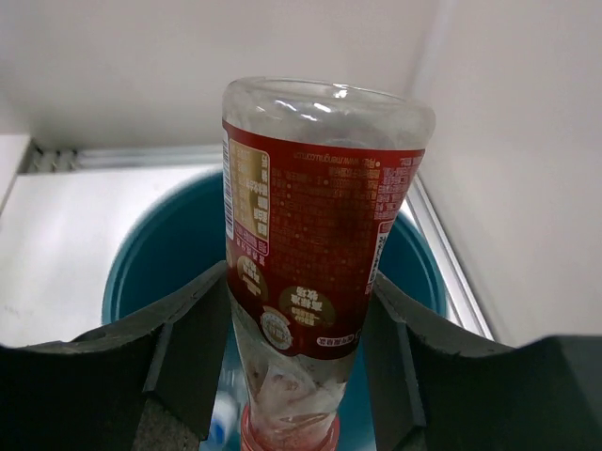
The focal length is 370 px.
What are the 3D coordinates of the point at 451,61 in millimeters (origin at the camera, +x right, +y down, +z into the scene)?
(242, -274, 623)

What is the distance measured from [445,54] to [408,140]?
0.650m

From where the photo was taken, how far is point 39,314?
1.648ft

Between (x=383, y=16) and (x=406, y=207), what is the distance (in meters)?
0.340

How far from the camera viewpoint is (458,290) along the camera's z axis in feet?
1.970

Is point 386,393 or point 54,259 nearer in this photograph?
point 386,393

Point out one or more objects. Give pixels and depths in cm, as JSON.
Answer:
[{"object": "red-labelled bottle", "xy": [310, 244], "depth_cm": 9.9}]

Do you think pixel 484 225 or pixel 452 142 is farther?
pixel 452 142

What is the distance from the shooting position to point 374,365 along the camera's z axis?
4.37 inches

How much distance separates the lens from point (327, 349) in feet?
0.403

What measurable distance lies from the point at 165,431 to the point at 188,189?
26.5cm

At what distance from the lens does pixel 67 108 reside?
664 millimetres

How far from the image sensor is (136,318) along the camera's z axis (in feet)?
0.291

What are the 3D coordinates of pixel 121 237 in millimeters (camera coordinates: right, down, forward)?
(-302, 23, 591)

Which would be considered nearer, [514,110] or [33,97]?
[514,110]

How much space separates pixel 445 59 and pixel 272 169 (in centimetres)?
66.2

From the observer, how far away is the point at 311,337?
118 mm

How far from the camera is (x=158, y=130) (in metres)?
0.730
